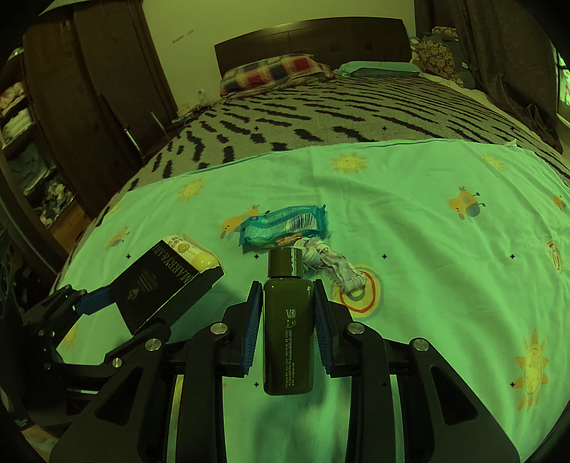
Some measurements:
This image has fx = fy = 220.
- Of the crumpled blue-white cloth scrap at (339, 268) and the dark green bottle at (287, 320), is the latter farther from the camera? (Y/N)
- N
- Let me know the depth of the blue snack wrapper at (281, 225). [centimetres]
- 22.7 cm
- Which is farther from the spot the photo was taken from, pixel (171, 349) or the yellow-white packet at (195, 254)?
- the yellow-white packet at (195, 254)
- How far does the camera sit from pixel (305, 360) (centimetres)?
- 9.8 cm
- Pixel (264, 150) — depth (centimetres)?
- 42.5 cm
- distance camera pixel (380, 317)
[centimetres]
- 14.5 cm
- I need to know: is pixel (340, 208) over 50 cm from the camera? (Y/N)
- N
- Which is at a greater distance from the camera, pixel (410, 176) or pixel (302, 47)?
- pixel (302, 47)
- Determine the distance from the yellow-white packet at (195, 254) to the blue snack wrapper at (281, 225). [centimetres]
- 9.8 cm
